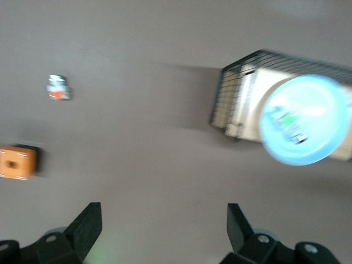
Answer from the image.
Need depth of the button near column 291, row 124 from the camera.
roughly 44cm
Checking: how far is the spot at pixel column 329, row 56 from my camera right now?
roughly 59cm
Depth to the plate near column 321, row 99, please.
roughly 43cm
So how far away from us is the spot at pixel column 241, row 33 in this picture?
roughly 57cm
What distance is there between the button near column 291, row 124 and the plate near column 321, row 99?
roughly 8cm
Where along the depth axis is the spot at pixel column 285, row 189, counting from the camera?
roughly 66cm
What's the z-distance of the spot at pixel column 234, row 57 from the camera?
roughly 58cm
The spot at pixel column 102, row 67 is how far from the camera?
roughly 58cm
